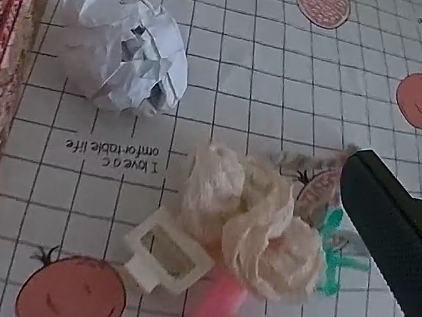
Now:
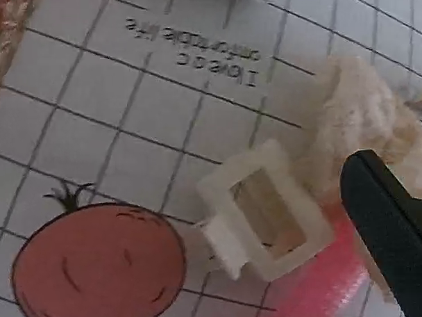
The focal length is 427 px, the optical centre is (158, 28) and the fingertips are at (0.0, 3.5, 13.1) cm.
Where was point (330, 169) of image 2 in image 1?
[198, 220]
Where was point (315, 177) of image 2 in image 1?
[190, 226]
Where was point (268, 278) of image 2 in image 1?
[176, 293]
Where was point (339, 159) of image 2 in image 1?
[201, 214]
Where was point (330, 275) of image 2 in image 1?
[221, 288]
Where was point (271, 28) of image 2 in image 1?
[166, 130]
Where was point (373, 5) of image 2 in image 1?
[248, 97]
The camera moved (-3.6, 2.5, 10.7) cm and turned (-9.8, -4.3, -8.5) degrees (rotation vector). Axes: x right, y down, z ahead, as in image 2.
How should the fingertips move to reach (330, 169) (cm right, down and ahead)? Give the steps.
Same point in image 1: (198, 220)
Lens distortion: too large to triangulate
Depth ≈ 14.4 cm
Right of the camera ≈ 6.4 cm
Down from the camera ≈ 5.3 cm
From the fingertips = (right, down, depth) - fingertips = (6.4, 5.3, 14.4) - (0.0, 3.5, 13.1) = (6.4, 1.8, 1.3) cm
If I closed now, would that point be between the fingertips? no
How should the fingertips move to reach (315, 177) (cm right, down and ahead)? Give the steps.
Same point in image 1: (190, 226)
Lens distortion: too large to triangulate
Depth ≈ 14.7 cm
Right of the camera ≈ 6.0 cm
Down from the camera ≈ 5.6 cm
From the fingertips = (right, down, depth) - fingertips = (6.0, 5.6, 14.7) - (0.0, 3.5, 13.1) = (6.0, 2.1, 1.6) cm
If I closed now, would that point be between the fingertips? no
